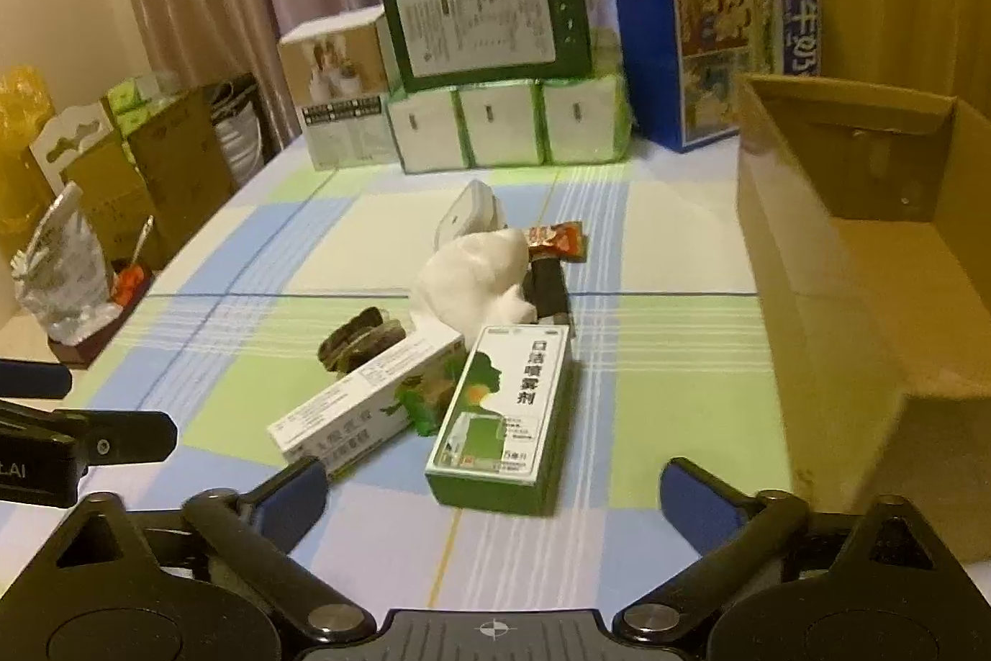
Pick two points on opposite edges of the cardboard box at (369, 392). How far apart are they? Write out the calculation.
Physical size ≈ 4.5 cm
Edge pixels: (355, 370), (397, 433)
Size in the image = √((397 - 355)² + (433 - 370)²) = 76 px
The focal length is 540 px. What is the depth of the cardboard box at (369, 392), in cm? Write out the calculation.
Distance from the camera = focal length · physical size / size in the image = 540 · 4.5 / 76 = 32.0 cm
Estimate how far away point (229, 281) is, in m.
0.495
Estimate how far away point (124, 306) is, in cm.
94.3
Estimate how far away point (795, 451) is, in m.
0.244
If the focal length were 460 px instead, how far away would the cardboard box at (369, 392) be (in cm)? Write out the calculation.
Distance from the camera = focal length · physical size / size in the image = 460 · 4.5 / 76 = 27.2 cm
